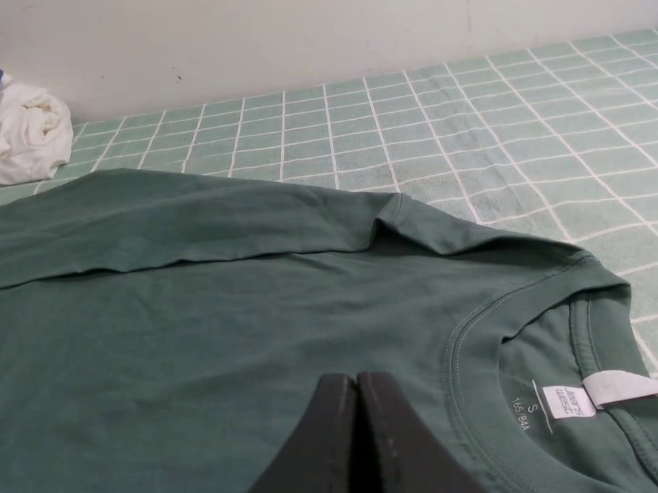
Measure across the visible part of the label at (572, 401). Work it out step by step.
Physical size ≈ 2.0 cm
Edge pixels: (547, 403), (589, 400)
Size in pixels = sqrt((589 - 547)^2 + (403 - 400)^2) = 42 px
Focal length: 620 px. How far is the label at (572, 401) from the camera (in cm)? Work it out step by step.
Distance from the camera = focal length * physical size / size in pixels = 620 * 2.0 / 42 = 29.5 cm
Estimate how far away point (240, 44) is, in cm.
75.0
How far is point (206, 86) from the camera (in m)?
0.78
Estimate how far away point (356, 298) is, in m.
0.39
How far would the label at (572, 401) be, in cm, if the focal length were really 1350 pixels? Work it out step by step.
Distance from the camera = focal length * physical size / size in pixels = 1350 * 2.0 / 42 = 64.3 cm
